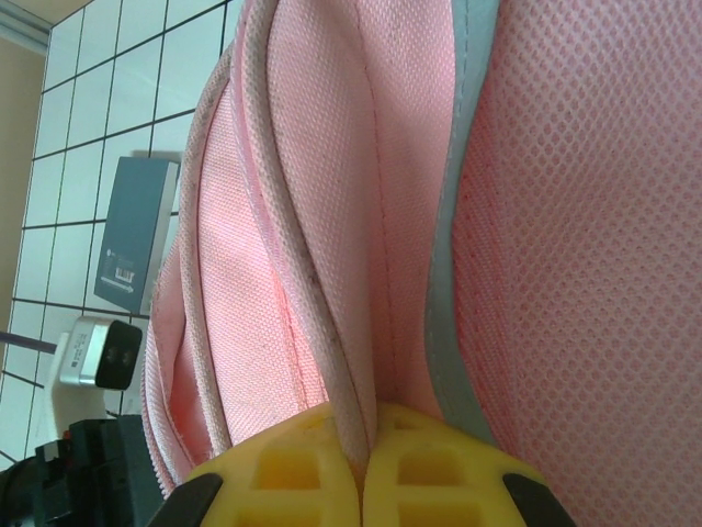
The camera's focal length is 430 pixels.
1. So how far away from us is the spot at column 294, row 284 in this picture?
The spot at column 294, row 284 lies at roughly 7.2 cm from the camera.
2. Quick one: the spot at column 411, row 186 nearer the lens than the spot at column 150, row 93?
Yes.
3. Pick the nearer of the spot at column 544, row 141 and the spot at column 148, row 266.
The nearer to the camera, of the spot at column 544, row 141 and the spot at column 148, row 266, is the spot at column 544, row 141.
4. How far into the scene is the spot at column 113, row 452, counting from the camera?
Looking through the camera, the spot at column 113, row 452 is about 22.7 cm away.
